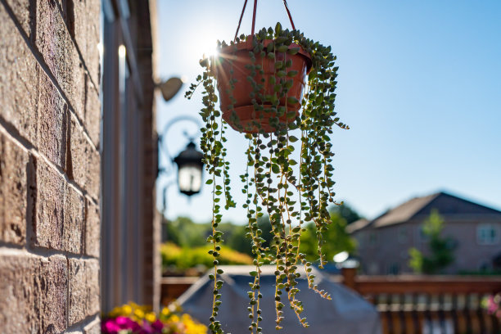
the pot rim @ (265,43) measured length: 0.2 m
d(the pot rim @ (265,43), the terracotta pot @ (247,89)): 0.1 m
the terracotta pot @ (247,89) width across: 0.2 m
